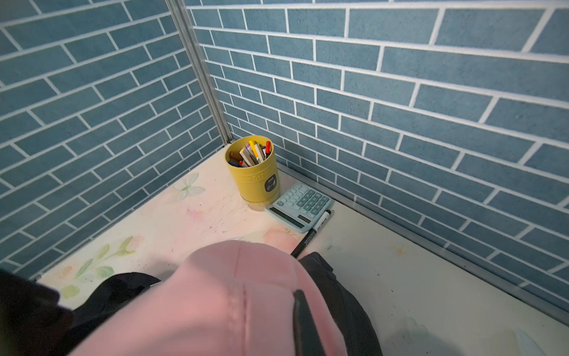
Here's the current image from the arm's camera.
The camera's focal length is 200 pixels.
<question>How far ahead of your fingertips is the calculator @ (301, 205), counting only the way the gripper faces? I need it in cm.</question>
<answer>approx. 37.8 cm</answer>
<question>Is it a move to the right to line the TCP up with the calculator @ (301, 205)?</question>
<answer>yes</answer>
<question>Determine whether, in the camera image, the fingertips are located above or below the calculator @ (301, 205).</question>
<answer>below</answer>
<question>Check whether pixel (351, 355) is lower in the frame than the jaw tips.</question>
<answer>yes</answer>
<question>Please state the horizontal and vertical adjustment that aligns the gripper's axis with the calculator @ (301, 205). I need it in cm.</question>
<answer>right by 3.3 cm / down by 18.9 cm</answer>
